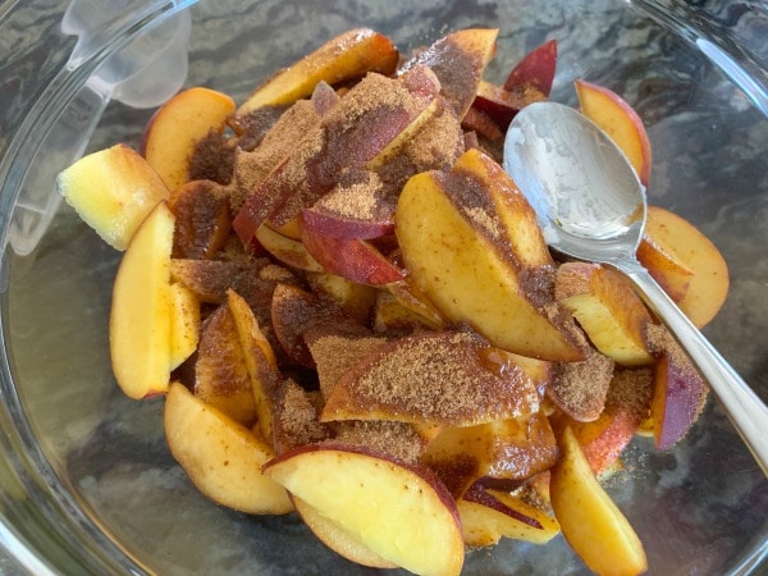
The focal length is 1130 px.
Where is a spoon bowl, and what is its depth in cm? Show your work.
Location: (576, 182)
Edges: (524, 109), (629, 256)
Span in the image = sqrt((629 - 524)**2 + (256 - 109)**2) = 181 px
Actual span ~ 6.1 cm
Distance = focal length * actual span / span in the image = 1130 * 6.1 / 181 = 38.1 cm
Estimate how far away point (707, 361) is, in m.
0.339
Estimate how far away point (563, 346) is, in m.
0.330
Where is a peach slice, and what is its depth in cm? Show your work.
Location: (433, 383)
Edges: (336, 385), (533, 383)
Span in the image = sqrt((533 - 336)**2 + (385 - 383)**2) = 197 px
Actual span ~ 5.7 cm
Distance = focal length * actual span / span in the image = 1130 * 5.7 / 197 = 32.7 cm
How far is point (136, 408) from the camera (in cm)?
37.5
